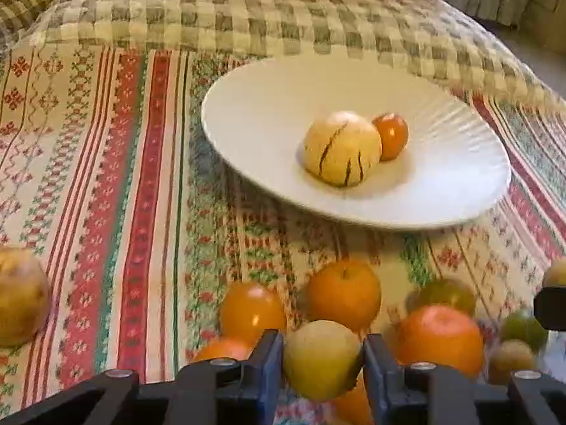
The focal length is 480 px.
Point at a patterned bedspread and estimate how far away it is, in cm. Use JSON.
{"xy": [85, 158], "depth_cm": 30.7}
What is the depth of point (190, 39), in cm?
37.5
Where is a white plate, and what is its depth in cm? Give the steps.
Pixel: (451, 172)
Edges: (202, 106), (510, 175)
Size in pixels = √((510 - 202)² + (175 - 106)²) = 316 px
True size ≈ 21.0 cm
Distance = focal length · true size / size in pixels = 480 · 21.0 / 316 = 31.9 cm
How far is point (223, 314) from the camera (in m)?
0.212
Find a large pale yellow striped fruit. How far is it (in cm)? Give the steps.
Pixel: (341, 143)
Edges: (308, 130), (374, 166)
Size in pixels = √((374 - 308)² + (166 - 130)²) = 75 px
True size ≈ 4.9 cm
Distance = focal length · true size / size in pixels = 480 · 4.9 / 75 = 31.4 cm
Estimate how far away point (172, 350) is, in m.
0.214
